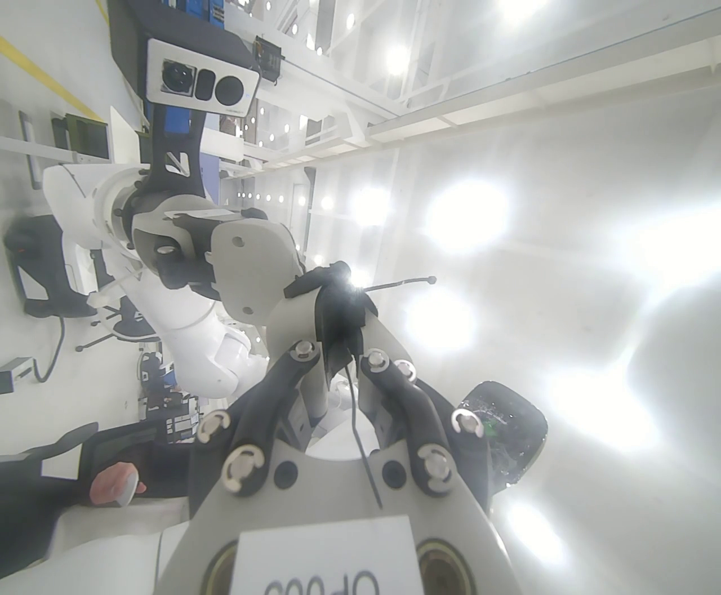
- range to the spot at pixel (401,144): 502 centimetres.
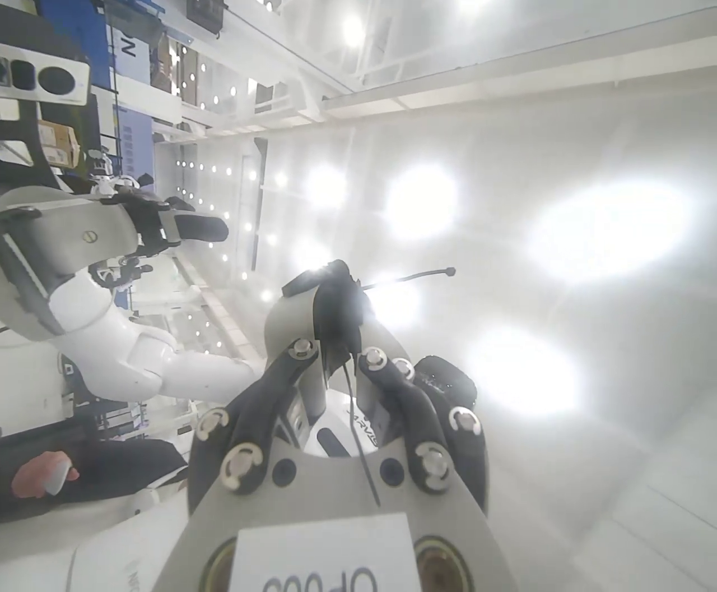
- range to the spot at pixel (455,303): 412 centimetres.
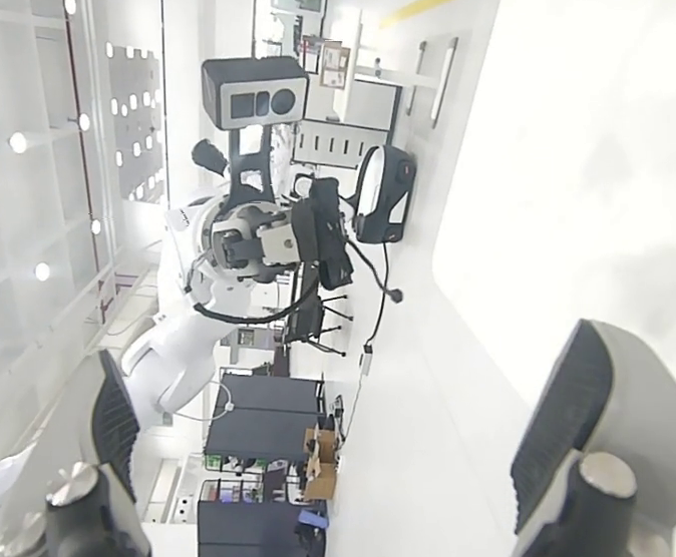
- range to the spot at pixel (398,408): 294 centimetres.
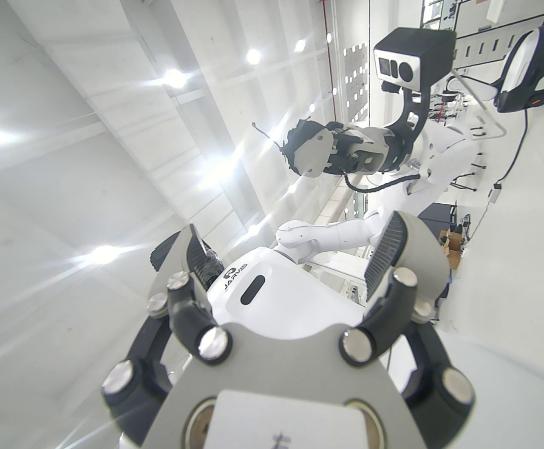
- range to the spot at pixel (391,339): 6 centimetres.
